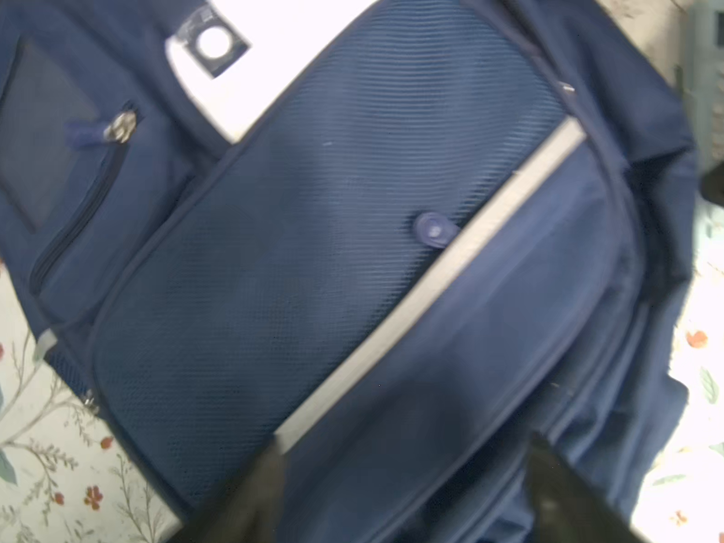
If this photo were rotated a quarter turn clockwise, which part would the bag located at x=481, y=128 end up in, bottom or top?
bottom
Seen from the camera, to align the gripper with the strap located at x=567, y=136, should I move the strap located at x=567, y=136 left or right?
left
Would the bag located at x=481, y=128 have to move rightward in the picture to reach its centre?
no
